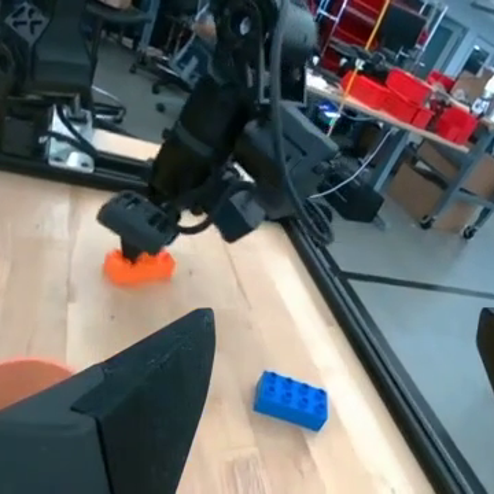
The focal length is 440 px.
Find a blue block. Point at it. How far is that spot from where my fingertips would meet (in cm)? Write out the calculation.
Where the fingertips would meet: pixel (346, 324), depth ≈ 10.9 cm
Blue block: pixel (291, 400), depth ≈ 38.1 cm
Forward = object depth − fingertip depth = 38.1 − 10.9 = 27.2 cm
Right of the fingertips ≈ -2.1 cm
Down from the fingertips ≈ 11.2 cm
Straight-line distance = √(forward² + right² + down²) = √(27.2² + (-2.1)² + 11.2²) = 29.5 cm
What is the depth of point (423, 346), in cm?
219.7
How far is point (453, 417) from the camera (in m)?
1.84
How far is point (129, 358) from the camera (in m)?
0.07
